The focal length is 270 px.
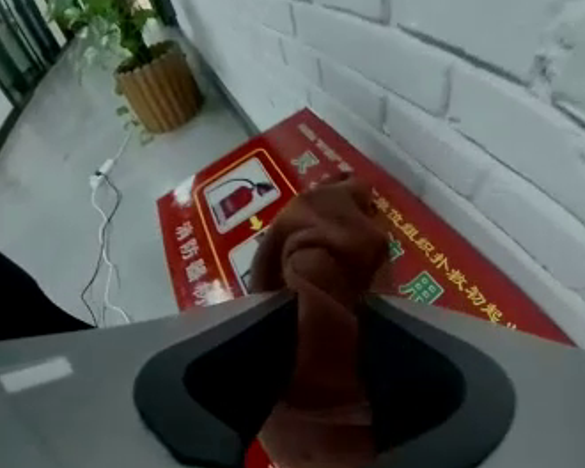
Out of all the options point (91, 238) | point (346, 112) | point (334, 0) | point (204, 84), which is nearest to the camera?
point (334, 0)

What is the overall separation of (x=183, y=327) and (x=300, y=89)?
1.289ft

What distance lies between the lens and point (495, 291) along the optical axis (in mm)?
128

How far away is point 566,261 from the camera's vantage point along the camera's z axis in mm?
133

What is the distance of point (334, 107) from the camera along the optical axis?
1.038 feet

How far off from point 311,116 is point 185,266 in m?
0.176

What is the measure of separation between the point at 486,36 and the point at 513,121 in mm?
53

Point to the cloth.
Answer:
[319, 241]

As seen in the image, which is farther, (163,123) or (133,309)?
(163,123)

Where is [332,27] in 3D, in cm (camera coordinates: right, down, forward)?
(3.4, -20.2, 21.1)

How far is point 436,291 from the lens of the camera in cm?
14.1

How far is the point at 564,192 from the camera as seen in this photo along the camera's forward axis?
0.109 meters

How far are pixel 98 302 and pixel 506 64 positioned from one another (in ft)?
3.984

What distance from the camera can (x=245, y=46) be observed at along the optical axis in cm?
50.9

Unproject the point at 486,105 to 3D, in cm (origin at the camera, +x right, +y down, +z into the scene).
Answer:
(12.0, -7.6, 12.5)

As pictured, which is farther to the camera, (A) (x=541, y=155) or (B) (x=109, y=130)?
(B) (x=109, y=130)

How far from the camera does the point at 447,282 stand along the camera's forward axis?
14.0cm

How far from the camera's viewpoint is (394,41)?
157mm
